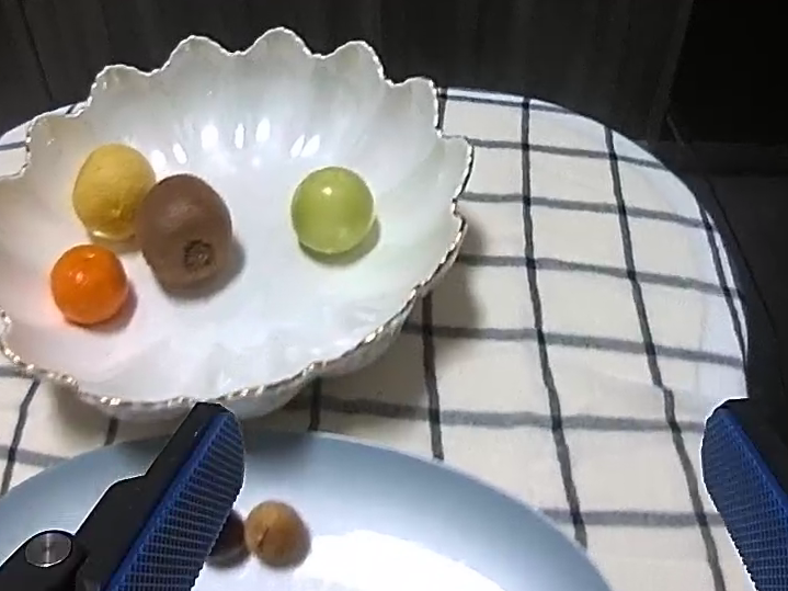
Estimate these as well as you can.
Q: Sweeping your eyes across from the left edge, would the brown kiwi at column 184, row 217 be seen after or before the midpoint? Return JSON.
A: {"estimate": "before"}
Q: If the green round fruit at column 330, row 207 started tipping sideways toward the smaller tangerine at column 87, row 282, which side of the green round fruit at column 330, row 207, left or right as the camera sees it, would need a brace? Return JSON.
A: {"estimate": "left"}
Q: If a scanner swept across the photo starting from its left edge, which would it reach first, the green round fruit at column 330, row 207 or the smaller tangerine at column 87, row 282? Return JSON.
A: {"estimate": "the smaller tangerine"}
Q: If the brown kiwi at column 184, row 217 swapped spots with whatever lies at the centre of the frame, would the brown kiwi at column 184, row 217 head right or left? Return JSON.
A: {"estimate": "right"}
